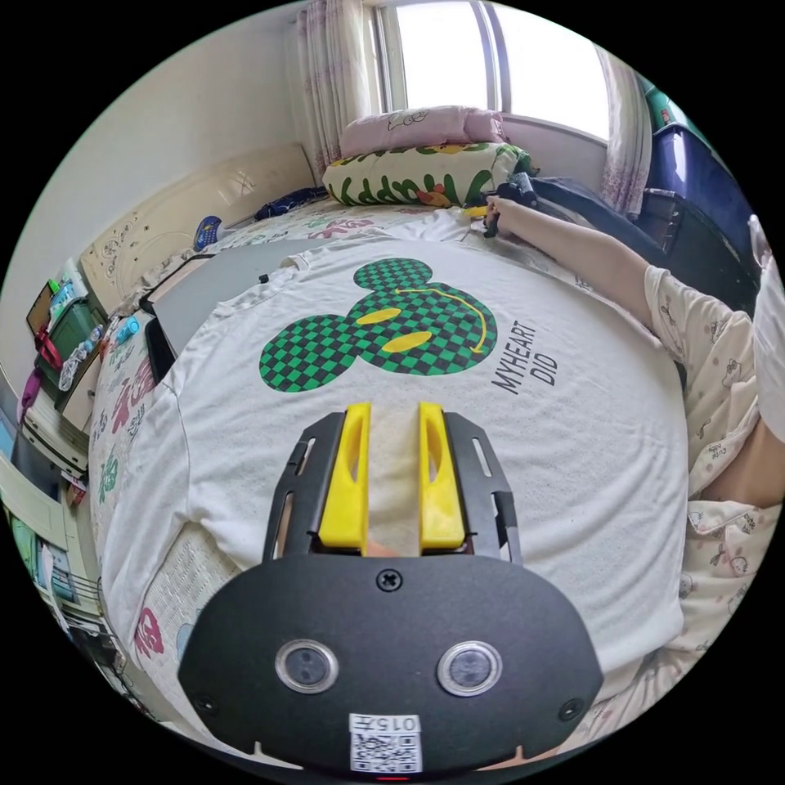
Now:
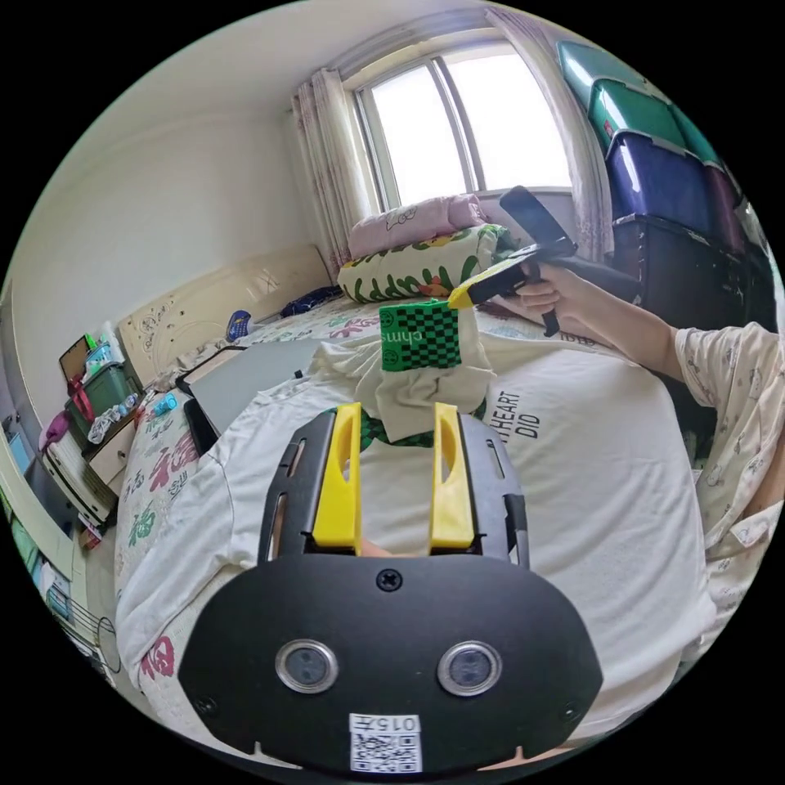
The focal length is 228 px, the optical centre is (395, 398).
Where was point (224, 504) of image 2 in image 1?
[179, 446]
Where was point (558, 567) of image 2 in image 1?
[563, 547]
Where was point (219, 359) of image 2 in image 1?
[185, 270]
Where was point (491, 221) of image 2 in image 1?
[513, 143]
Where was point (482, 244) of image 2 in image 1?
[499, 162]
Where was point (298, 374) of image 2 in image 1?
[265, 278]
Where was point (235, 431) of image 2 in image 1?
[191, 351]
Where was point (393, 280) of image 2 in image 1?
[388, 182]
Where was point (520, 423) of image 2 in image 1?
[536, 363]
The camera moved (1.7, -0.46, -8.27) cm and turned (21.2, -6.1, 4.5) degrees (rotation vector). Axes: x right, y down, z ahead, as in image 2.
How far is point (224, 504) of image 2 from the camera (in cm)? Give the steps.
In image 1: (179, 446)
Lens distortion: too large to triangulate
Estimated depth ≈ 30.8 cm
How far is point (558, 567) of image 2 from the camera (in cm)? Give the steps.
In image 1: (563, 547)
Lens distortion: too large to triangulate
Estimated depth ≈ 16.0 cm
